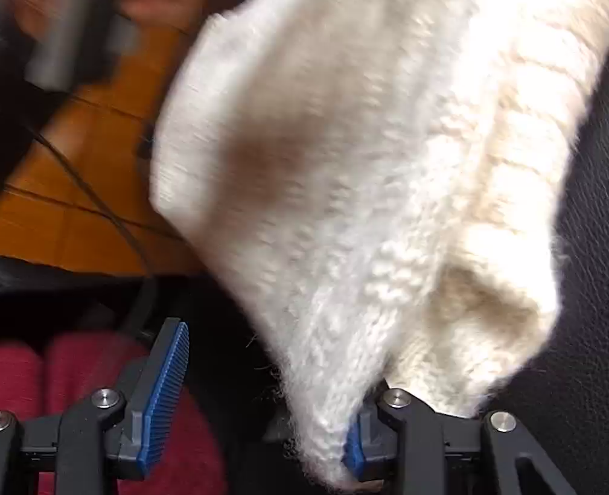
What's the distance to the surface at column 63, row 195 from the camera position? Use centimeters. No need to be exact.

116 cm

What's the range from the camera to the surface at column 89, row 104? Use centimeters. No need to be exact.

109 cm

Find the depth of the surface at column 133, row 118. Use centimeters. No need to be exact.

120 cm

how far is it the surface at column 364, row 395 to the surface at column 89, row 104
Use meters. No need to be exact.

1.38 m

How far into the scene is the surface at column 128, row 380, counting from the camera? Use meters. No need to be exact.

0.08 m

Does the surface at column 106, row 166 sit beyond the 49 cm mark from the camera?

yes

